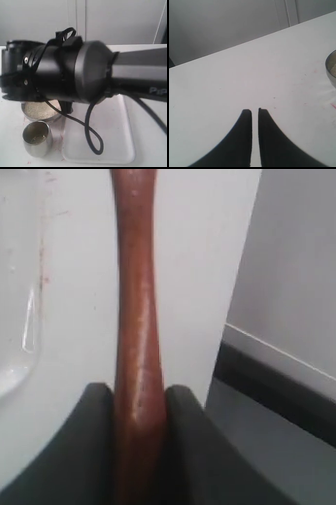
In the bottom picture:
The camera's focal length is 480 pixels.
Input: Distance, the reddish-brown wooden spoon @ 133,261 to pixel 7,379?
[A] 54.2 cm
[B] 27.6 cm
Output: B
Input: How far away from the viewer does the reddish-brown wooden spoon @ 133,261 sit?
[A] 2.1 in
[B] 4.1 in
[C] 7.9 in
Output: B
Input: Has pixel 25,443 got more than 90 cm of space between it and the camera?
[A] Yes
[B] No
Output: B
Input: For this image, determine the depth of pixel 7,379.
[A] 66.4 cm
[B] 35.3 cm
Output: B
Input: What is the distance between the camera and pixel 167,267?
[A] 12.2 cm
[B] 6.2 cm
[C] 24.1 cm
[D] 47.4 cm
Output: D
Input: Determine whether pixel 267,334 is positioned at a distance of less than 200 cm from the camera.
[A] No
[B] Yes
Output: B
